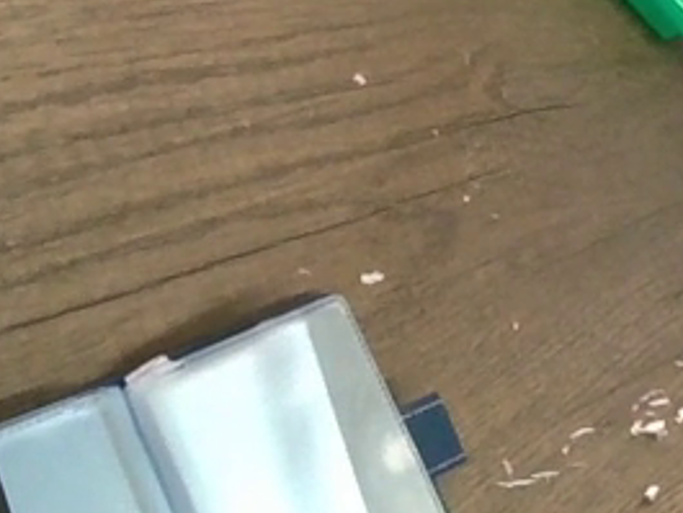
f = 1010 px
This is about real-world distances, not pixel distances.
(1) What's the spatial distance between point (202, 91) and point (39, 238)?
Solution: 0.075 metres.
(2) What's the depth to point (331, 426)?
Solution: 0.268 metres.
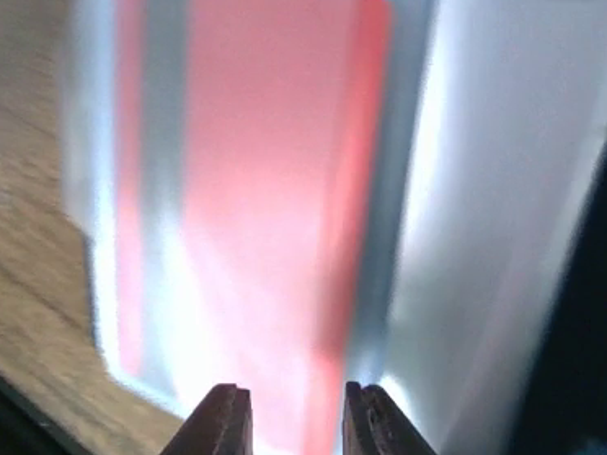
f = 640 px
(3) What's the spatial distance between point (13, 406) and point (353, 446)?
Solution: 0.192 metres.
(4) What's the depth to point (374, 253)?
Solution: 0.097 metres.
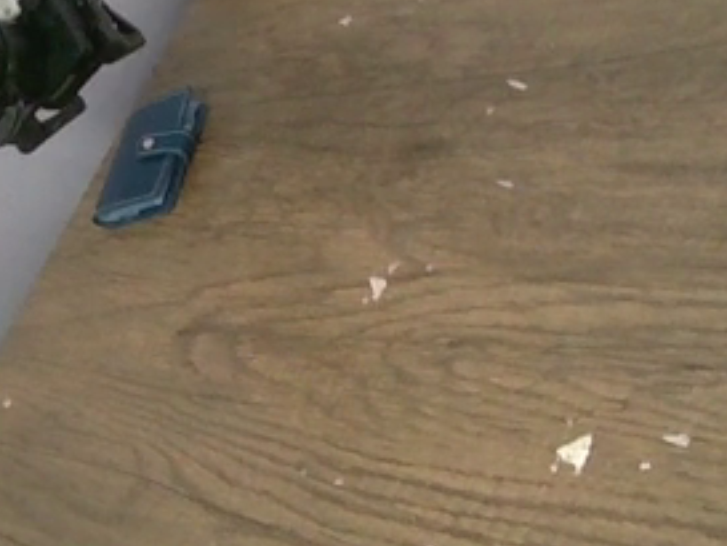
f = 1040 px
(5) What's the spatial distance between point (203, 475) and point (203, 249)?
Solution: 0.177 metres.
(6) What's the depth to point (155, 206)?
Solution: 0.743 metres.
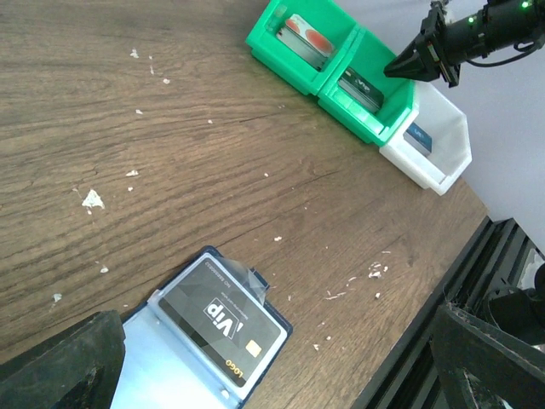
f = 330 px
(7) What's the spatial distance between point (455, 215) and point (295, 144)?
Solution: 0.314 metres.
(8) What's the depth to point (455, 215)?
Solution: 0.550 metres.
